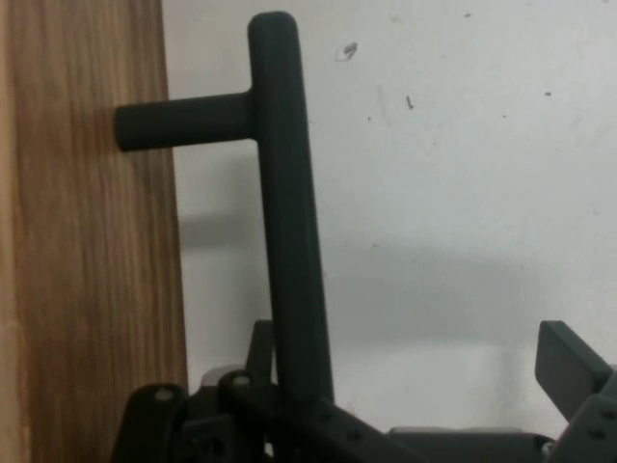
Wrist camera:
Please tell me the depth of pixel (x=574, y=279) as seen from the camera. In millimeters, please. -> 224
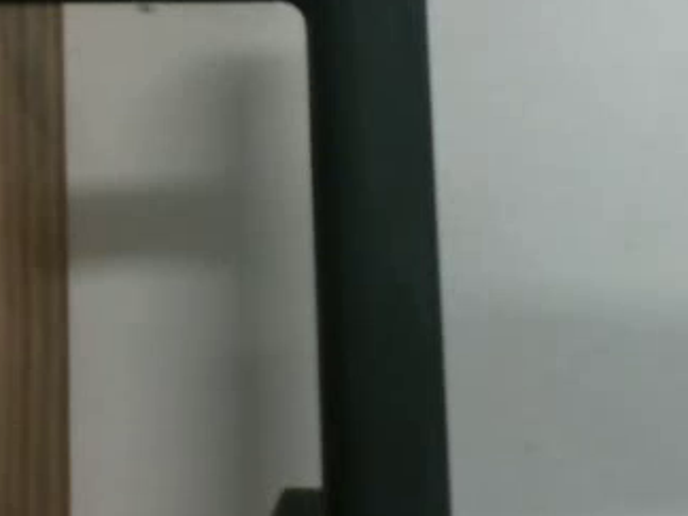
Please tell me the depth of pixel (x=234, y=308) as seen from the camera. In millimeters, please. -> 232
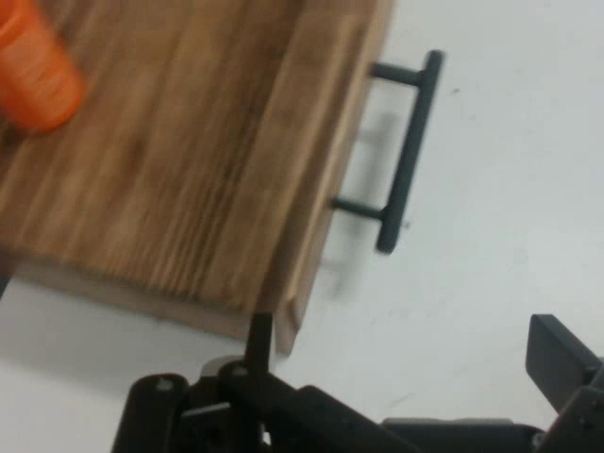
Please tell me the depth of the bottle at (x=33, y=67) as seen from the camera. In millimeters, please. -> 333
